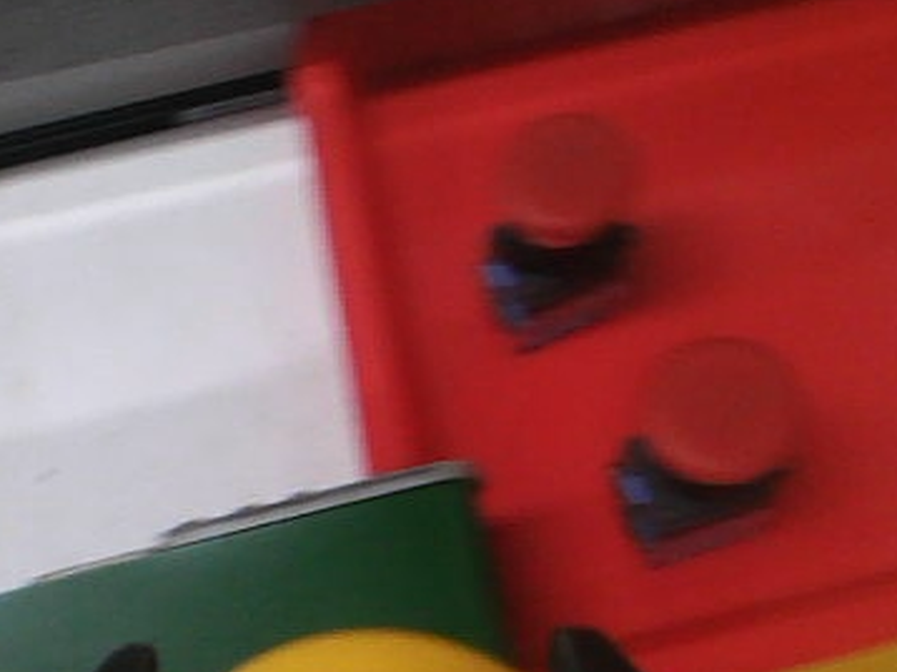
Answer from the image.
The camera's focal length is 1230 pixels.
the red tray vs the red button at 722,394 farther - the red tray
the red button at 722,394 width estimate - 4 centimetres
